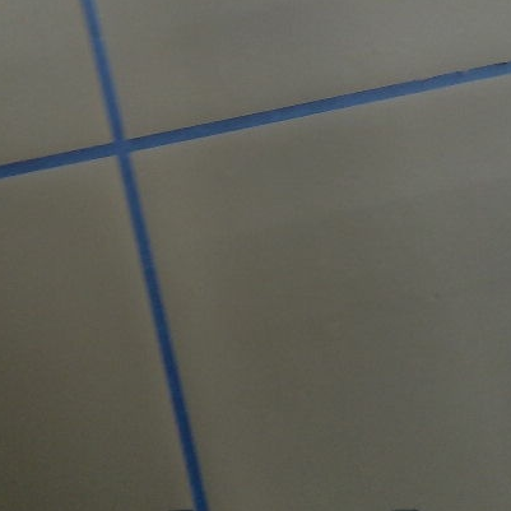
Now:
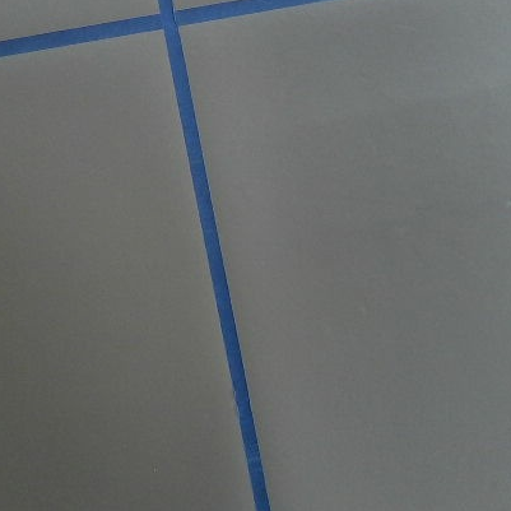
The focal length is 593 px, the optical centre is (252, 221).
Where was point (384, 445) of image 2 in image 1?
out of view
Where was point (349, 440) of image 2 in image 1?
out of view
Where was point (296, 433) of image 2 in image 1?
out of view
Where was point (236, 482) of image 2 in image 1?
out of view
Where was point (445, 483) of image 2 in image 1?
out of view
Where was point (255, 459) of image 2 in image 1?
out of view
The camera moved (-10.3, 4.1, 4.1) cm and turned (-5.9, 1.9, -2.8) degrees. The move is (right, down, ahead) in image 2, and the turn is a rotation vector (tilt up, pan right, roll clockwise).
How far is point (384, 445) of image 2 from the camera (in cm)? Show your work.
In image 1: out of view, so can't triangulate
Depth ≈ 40.6 cm
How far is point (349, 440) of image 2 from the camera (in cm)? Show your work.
In image 1: out of view, so can't triangulate
Depth ≈ 40.5 cm
